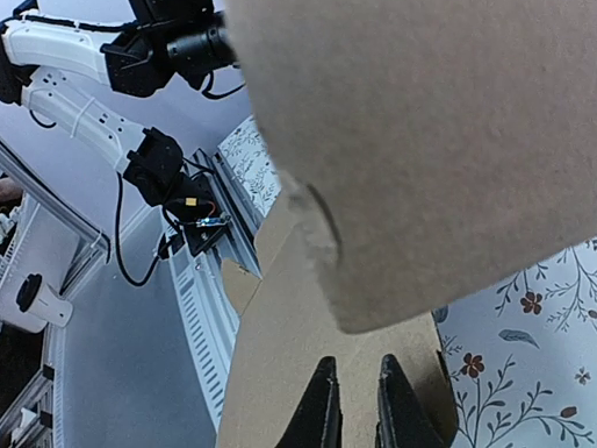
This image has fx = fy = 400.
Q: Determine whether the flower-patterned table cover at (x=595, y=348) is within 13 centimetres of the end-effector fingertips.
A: no
